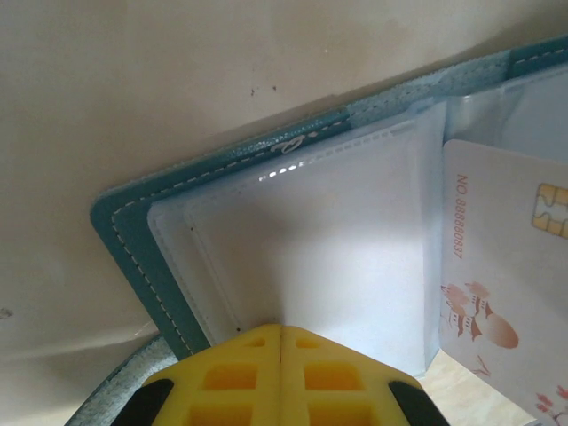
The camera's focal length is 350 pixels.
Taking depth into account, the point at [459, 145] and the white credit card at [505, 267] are 3.1cm apart.
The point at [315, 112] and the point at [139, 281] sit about 5.5cm from each other.
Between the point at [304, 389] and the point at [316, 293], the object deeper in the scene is the point at [316, 293].
